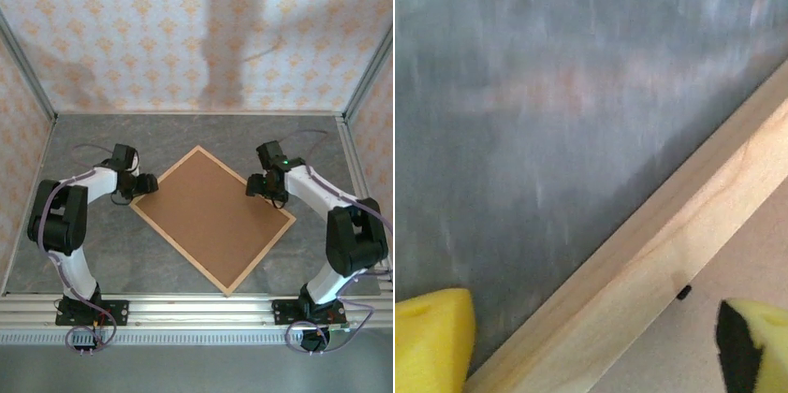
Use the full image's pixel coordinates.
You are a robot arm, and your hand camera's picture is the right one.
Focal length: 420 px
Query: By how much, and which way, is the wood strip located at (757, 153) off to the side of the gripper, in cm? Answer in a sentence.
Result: The left/right displacement of the wood strip located at (757, 153) relative to the tool tip is 3.9 centimeters to the right.
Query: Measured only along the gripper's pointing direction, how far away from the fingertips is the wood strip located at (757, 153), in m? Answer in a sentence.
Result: The along-axis distance from the fingertips to the wood strip located at (757, 153) works out to 0.024 meters.
